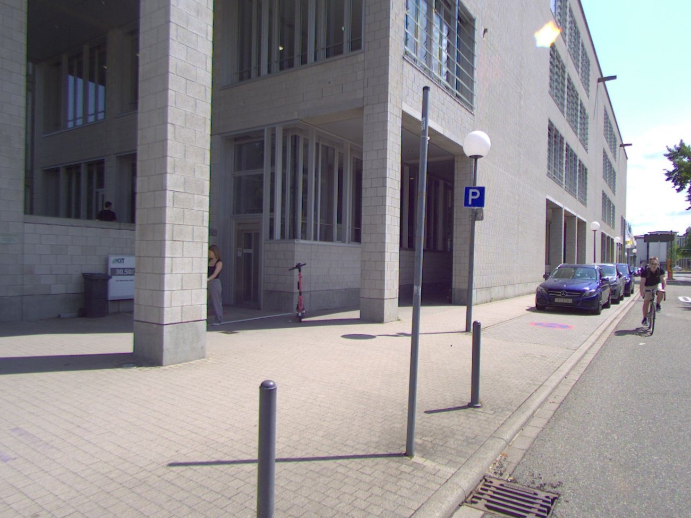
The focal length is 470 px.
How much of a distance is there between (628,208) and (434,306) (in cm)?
7640

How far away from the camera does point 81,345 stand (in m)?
6.71

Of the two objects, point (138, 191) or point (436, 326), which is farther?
point (436, 326)

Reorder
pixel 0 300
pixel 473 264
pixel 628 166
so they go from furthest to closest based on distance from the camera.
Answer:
pixel 628 166 → pixel 473 264 → pixel 0 300

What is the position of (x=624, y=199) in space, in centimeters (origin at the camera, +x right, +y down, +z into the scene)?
(4124, -856, 6792)

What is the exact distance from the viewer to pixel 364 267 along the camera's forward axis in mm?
10573

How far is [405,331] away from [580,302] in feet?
23.2

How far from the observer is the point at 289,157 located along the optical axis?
12489mm

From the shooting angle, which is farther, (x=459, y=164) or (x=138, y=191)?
(x=459, y=164)

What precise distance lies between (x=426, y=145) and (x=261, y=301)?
908 cm

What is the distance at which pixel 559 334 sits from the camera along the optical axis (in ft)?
30.7

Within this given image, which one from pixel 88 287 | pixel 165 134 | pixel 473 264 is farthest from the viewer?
pixel 473 264

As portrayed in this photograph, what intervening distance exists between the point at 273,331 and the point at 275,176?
4.84 m

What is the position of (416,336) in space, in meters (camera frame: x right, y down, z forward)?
(1.31, 1.36, 8.53)

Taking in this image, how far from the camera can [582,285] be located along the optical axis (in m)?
13.5

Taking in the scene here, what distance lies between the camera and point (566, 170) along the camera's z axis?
1121 inches

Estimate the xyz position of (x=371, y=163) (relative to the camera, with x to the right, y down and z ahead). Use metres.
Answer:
(0.61, -2.06, 10.47)

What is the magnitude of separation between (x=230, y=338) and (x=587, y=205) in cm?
3602

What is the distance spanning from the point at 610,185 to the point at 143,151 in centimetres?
5604

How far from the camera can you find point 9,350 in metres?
6.27

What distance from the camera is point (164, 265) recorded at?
19.2 feet

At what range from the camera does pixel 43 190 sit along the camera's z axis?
19672 millimetres
